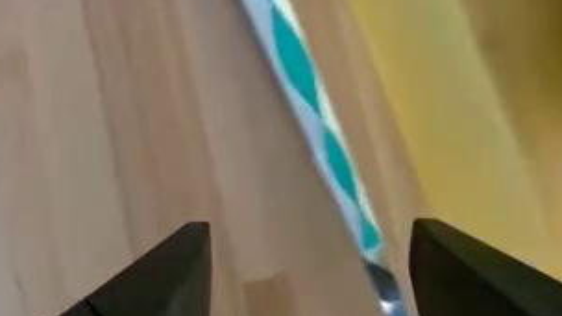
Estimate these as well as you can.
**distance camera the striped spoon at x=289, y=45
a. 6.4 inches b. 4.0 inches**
a

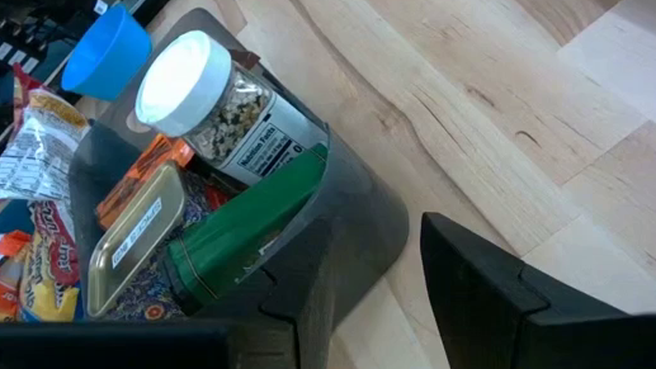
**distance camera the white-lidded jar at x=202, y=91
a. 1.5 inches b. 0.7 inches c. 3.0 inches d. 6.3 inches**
d

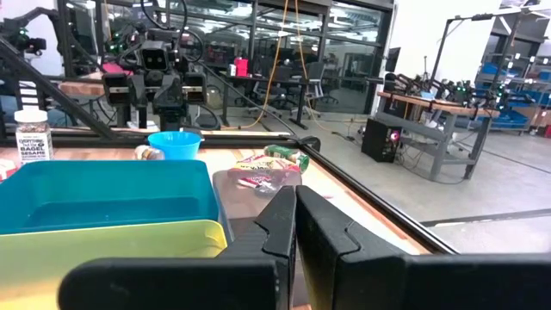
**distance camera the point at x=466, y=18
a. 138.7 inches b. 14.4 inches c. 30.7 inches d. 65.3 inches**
a

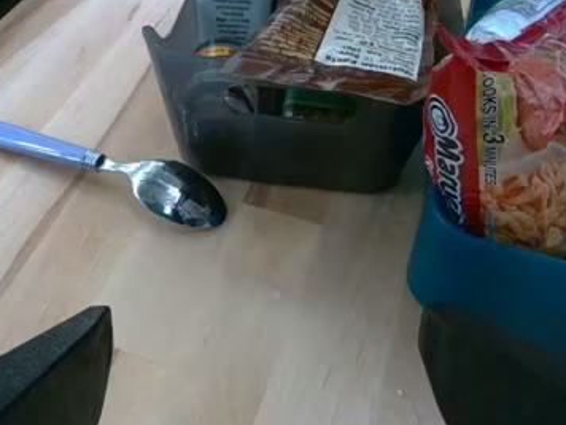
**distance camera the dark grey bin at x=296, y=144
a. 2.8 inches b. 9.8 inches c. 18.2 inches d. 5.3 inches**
b

